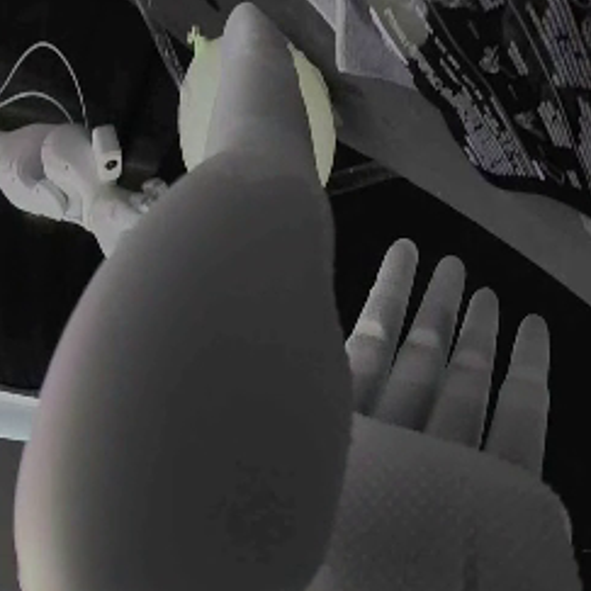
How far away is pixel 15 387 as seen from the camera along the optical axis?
1401 mm

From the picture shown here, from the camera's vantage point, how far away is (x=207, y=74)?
10.08 inches

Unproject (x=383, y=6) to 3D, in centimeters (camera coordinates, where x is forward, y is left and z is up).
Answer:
(13.3, -4.4, 11.2)

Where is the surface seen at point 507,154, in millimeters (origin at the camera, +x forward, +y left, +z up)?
(155, -118, 60)

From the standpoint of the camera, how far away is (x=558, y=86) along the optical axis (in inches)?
3.44

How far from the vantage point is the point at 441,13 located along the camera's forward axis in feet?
0.35

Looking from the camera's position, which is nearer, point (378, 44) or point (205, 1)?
point (378, 44)

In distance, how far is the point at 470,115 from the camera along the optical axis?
6.01 inches

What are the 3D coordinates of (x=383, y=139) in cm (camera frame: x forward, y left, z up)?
(36.4, -10.4, 14.5)

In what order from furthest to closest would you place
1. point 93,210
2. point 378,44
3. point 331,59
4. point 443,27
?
point 93,210 > point 331,59 > point 378,44 > point 443,27

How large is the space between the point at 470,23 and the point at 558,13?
0.130 feet

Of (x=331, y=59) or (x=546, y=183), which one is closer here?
(x=546, y=183)

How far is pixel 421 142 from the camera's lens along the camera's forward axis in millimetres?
283

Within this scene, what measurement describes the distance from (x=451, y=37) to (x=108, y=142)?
394mm

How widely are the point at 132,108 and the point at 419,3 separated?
1.21 m

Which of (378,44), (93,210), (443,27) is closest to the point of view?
(443,27)

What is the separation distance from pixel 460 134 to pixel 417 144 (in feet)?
0.41

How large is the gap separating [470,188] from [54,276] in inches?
61.80

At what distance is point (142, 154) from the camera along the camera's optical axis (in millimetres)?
1163

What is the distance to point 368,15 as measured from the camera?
0.507 ft

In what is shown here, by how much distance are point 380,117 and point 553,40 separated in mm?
243

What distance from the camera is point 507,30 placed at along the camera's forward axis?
88 mm

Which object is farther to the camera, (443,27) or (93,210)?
(93,210)
